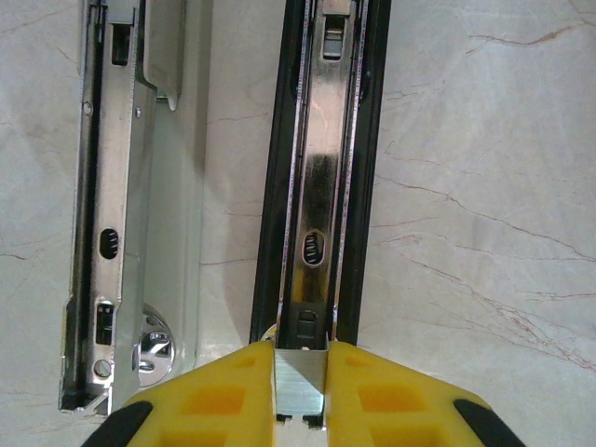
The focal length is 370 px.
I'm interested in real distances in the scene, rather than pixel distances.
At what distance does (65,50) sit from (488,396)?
19.1 centimetres

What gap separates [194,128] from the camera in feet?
0.404

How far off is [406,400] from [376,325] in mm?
58

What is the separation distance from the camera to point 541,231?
11.7 centimetres

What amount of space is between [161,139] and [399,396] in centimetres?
10.5

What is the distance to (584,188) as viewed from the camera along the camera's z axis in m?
0.115

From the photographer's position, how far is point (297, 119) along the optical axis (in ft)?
0.307

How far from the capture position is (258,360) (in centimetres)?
7.9

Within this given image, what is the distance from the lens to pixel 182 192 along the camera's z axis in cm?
12.8

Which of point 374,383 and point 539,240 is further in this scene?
point 539,240

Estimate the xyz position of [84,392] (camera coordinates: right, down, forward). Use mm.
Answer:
(-58, 46, 100)

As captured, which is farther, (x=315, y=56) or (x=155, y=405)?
(x=315, y=56)

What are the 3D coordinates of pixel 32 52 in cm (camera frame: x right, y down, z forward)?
(-9.4, -6.2, 13.0)

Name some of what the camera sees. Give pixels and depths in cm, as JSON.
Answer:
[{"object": "staple strip", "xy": [298, 383], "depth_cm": 9.2}, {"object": "open stapler", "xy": [322, 187], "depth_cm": 9.5}]

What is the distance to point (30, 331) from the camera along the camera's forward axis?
141 millimetres

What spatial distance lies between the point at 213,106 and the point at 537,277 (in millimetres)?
122

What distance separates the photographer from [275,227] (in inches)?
4.54

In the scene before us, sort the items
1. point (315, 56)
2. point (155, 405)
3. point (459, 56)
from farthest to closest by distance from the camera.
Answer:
point (459, 56) → point (315, 56) → point (155, 405)
